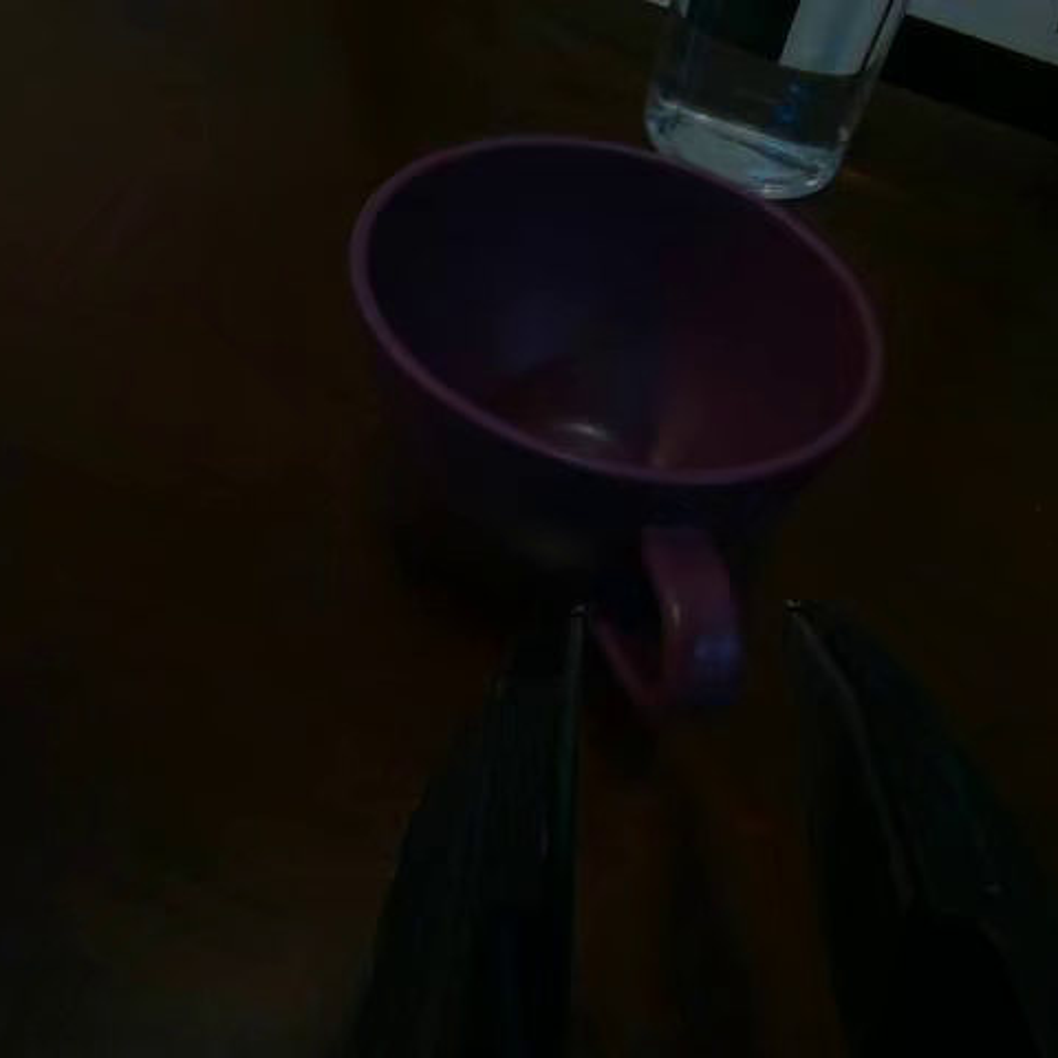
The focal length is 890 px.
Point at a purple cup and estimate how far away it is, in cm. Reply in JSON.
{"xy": [629, 353], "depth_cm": 20.0}
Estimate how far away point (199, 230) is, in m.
0.24
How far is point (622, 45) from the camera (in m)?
0.35
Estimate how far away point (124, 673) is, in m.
0.16
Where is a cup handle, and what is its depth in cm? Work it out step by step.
Position in the image: (693, 677)
Opposite edges: (649, 530), (680, 713)
Span in the image = √((680 − 649)² + (713 − 530)²) = 186 px
Real span ≈ 2.7 cm
Distance = focal length × real span ÷ span in the image = 890 × 2.7 ÷ 186 = 12.9 cm
